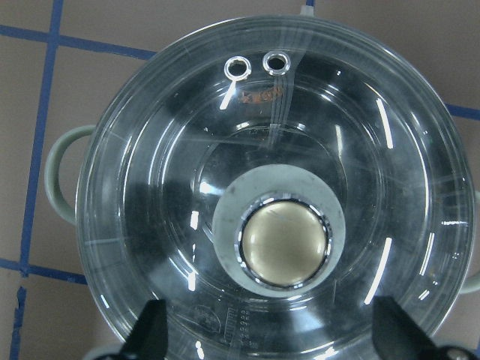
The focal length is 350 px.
Operator: Which of the pale loop handle near (x=65, y=211) or the lid near (x=275, y=178) would come nearer the other if slid leftward in the camera's view?
1. the lid
2. the pale loop handle
Robot: 1
Operator: Which way do you tap the lid near (x=275, y=178), left or right in this view, to close the gap between it and the pale loop handle near (x=65, y=211)?
1. right
2. left
Robot: 2
